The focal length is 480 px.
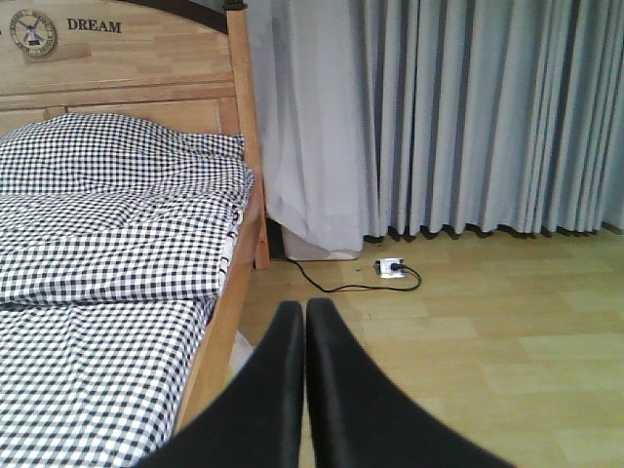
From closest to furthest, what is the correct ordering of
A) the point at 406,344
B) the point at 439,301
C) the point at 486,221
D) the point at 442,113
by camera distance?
the point at 406,344
the point at 439,301
the point at 442,113
the point at 486,221

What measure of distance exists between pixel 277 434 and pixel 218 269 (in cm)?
101.4

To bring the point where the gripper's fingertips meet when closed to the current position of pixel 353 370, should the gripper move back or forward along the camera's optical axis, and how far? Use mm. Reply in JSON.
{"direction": "back", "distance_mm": 35}

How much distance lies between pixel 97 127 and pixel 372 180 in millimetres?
1103

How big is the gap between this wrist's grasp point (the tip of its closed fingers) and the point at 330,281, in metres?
1.844

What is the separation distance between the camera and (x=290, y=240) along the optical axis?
2053 millimetres

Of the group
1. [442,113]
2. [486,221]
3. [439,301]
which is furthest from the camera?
[486,221]

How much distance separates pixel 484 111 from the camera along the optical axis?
6.662ft

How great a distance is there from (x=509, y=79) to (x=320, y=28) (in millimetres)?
786

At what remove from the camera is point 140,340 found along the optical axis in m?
0.880

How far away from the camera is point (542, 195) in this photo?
2.108 meters

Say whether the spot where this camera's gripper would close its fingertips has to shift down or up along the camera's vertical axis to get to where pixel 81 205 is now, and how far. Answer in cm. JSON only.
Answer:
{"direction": "up", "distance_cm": 5.1}

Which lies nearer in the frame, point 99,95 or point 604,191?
point 99,95

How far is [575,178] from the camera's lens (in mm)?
2082

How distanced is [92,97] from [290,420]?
6.370 feet

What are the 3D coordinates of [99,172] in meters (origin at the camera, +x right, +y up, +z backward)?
(-0.660, 0.135, -1.585)

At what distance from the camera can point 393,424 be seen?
6.9cm

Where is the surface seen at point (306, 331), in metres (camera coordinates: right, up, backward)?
(0.001, -0.025, -0.102)

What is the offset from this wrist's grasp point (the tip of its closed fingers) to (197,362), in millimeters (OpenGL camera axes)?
(-204, -258, -822)

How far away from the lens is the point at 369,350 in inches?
61.20

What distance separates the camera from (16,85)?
5.838ft

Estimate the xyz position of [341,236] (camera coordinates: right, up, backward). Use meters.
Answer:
(0.163, -0.097, -2.026)

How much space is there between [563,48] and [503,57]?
0.717ft

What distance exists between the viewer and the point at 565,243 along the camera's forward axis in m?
2.136

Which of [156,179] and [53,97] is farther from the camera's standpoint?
[53,97]

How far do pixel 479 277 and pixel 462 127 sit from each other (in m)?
0.626

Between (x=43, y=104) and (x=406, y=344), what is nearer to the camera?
(x=406, y=344)
